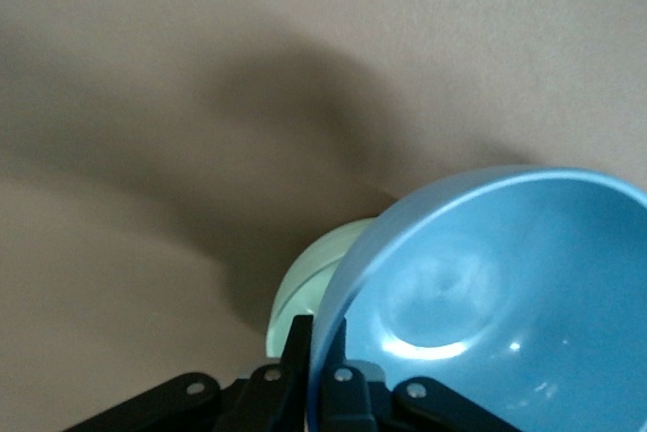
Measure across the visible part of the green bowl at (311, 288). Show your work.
Real size ≈ 7.5 cm
Opposite edges: (266, 347), (344, 224)
Apparent size = √((344 − 266)² + (347 − 224)²) = 146 px
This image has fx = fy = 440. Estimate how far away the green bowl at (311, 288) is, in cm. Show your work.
Distance = focal length × real size / apparent size = 440 × 7.5 / 146 = 22.6 cm
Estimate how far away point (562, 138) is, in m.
0.270
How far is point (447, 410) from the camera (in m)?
0.102
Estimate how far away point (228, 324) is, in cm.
29.2
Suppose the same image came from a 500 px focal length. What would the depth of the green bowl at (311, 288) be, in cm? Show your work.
Distance = focal length × real size / apparent size = 500 × 7.5 / 146 = 25.7 cm
